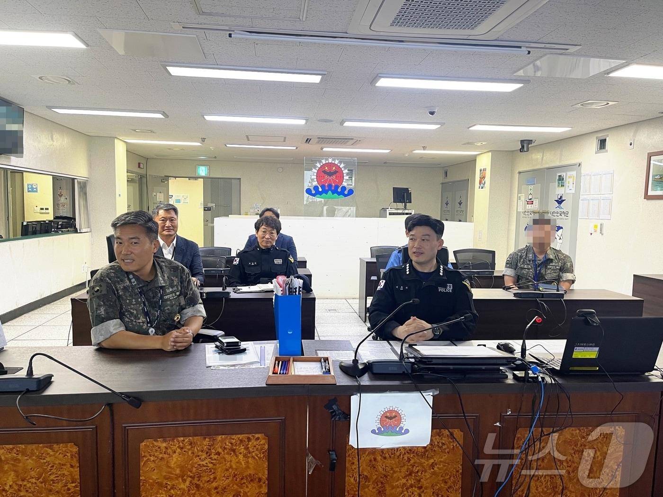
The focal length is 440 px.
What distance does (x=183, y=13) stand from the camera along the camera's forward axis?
296cm

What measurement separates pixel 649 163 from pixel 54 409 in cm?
693

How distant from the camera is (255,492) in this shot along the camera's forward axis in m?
1.70

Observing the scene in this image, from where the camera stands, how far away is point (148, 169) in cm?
1259

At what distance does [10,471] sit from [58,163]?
22.2 ft

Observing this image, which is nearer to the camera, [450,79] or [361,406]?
[361,406]

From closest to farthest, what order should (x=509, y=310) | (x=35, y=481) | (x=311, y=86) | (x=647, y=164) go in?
1. (x=35, y=481)
2. (x=509, y=310)
3. (x=311, y=86)
4. (x=647, y=164)

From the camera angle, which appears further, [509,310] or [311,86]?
[311,86]

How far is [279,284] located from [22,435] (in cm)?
106

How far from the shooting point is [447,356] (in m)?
1.78

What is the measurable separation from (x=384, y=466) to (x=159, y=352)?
113cm

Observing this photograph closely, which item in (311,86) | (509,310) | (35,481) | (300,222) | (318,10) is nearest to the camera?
(35,481)

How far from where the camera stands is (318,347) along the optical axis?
2.17m

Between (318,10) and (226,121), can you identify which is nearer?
(318,10)

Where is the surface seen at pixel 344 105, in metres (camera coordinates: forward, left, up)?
(5.53, -0.17, 1.78)

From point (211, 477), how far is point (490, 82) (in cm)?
418

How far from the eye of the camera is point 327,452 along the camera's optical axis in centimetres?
171

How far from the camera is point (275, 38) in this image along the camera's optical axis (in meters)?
3.30

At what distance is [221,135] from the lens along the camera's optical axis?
802 centimetres

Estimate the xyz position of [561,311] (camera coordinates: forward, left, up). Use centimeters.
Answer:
(390, -202, -55)

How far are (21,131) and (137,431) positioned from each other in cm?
584

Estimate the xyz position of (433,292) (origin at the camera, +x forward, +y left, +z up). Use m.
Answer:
(2.60, -0.60, -0.26)

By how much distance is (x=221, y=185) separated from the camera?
42.1ft
